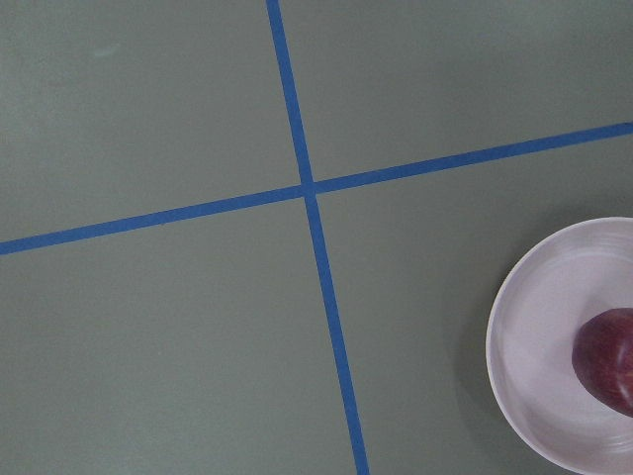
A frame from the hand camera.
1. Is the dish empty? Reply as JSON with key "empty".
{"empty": false}
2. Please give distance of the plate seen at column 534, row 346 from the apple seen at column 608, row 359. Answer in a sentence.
From the plate seen at column 534, row 346 to the apple seen at column 608, row 359 it is 2.4 inches.
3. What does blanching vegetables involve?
Brief boiling, then cooling in ice water
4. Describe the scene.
A plain grey surface is crossed by two blue lines that meet near the upper middle. At the lower right, a pale pinkish dish holds a dark red, rounded object that looks like fruit, and both are partly cut off by the edge.
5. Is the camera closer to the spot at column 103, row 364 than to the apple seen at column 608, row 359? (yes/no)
no
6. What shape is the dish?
Round, cut off by the photo's edge
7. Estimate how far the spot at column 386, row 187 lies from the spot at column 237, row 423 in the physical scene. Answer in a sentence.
The estimated distance from the spot at column 386, row 187 to the spot at column 237, row 423 is 9.0 inches.
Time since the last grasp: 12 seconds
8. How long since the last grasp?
It has been 12 seconds since the last grasp.
